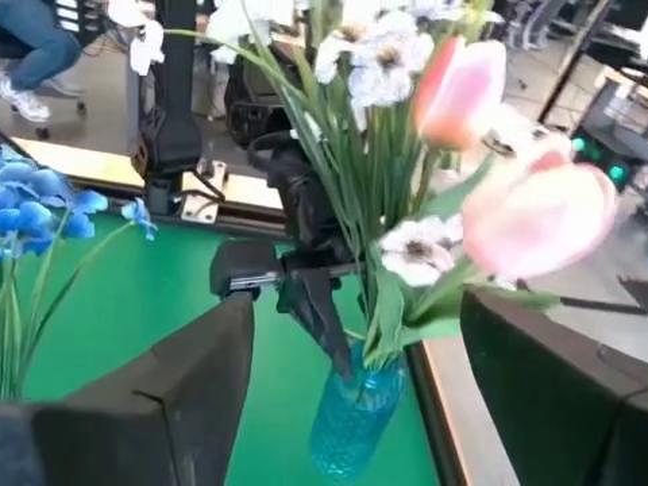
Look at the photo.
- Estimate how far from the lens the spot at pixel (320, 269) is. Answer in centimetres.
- 31.1 centimetres
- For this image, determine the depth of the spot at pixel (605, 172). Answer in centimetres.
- 313.8 centimetres
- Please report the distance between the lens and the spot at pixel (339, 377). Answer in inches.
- 13.7 inches
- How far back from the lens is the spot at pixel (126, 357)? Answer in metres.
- 0.482 metres
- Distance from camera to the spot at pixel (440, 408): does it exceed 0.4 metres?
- yes
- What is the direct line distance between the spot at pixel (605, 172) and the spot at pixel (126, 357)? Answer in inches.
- 138.3 inches
